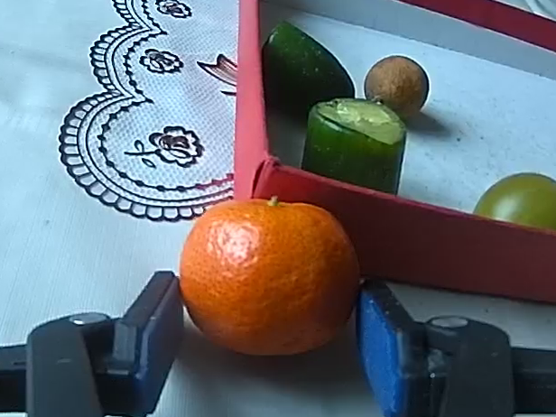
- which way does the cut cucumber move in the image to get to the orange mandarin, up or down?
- down
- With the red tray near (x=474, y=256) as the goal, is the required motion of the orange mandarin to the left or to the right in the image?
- right
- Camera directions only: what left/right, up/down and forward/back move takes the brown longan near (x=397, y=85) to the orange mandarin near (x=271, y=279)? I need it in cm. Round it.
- left 5 cm, down 5 cm, back 13 cm
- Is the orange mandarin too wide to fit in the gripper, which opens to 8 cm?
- no
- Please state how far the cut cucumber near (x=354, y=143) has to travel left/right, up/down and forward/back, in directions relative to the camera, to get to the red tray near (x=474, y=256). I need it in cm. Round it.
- right 3 cm, down 3 cm, back 1 cm
